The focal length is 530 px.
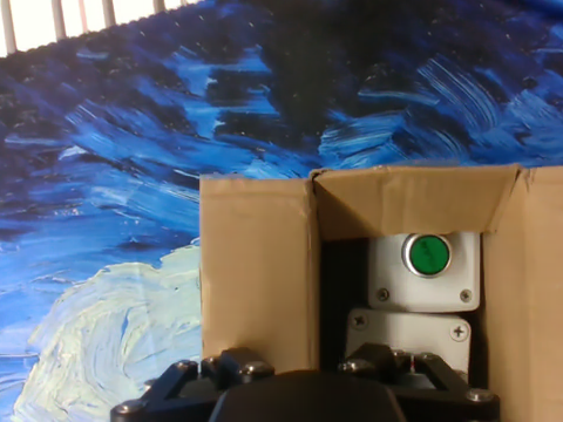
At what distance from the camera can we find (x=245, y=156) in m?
0.410

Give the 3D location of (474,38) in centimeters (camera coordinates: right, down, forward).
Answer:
(14.9, -13.4, 40.2)

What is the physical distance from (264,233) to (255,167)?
6.36 inches

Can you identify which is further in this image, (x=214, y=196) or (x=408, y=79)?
(x=408, y=79)

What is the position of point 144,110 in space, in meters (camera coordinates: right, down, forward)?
(-0.105, -0.077, 0.416)

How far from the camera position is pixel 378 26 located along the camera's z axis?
407 mm

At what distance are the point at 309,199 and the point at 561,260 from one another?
12.9cm

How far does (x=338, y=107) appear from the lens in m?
0.407

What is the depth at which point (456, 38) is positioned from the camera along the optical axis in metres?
0.403

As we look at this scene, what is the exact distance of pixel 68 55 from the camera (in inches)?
16.57

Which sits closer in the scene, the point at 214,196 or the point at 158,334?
the point at 214,196

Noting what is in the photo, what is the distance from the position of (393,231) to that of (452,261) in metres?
0.044

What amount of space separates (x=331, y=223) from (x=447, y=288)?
8.5 centimetres

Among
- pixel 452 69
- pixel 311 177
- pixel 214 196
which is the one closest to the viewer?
pixel 214 196

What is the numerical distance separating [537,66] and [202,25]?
0.261m

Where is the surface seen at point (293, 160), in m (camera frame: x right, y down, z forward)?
(0.010, -0.039, 0.407)

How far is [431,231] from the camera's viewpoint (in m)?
0.316

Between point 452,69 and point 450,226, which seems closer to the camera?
point 450,226

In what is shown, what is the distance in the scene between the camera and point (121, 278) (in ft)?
1.354

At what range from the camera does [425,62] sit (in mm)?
404

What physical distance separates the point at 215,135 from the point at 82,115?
0.337 feet

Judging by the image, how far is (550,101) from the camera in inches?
15.62

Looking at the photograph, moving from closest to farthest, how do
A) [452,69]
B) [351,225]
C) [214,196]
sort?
[214,196]
[351,225]
[452,69]
